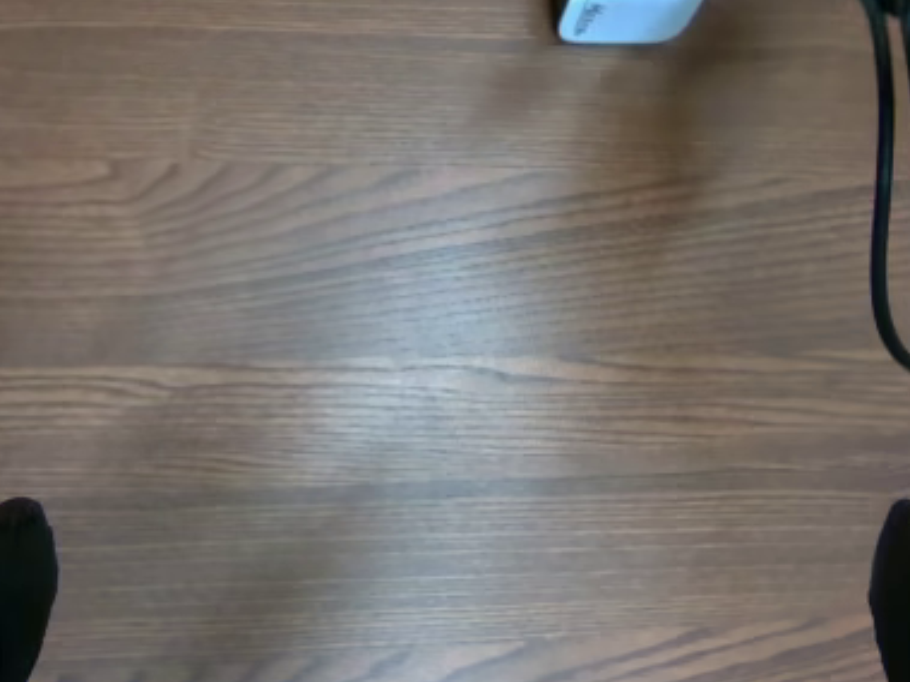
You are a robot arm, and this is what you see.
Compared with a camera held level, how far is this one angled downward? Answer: approx. 79 degrees
